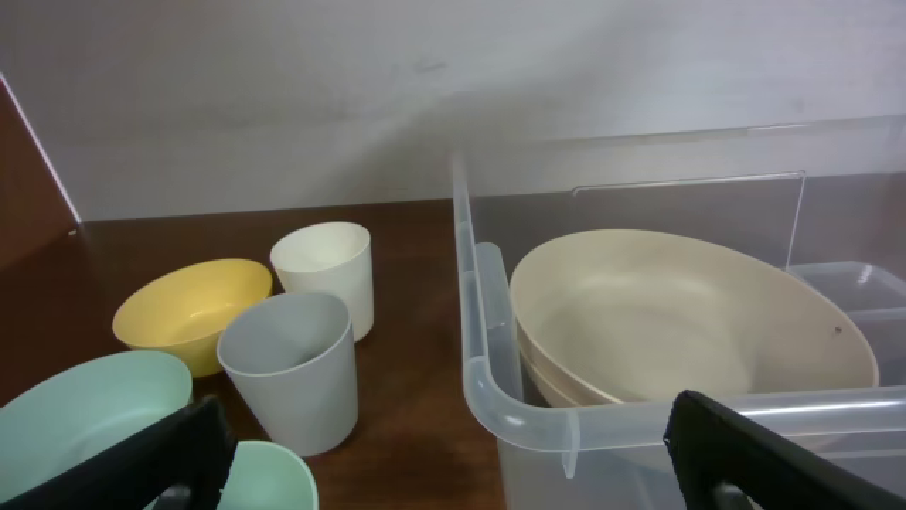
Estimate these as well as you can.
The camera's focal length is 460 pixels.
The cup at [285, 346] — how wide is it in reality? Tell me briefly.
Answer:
0.066 m wide.
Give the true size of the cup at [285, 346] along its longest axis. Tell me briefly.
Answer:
0.101 m, roughly.
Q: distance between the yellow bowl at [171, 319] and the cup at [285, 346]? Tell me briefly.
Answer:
Roughly 0.168 m.
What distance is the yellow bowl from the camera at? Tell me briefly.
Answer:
Roughly 0.397 m.
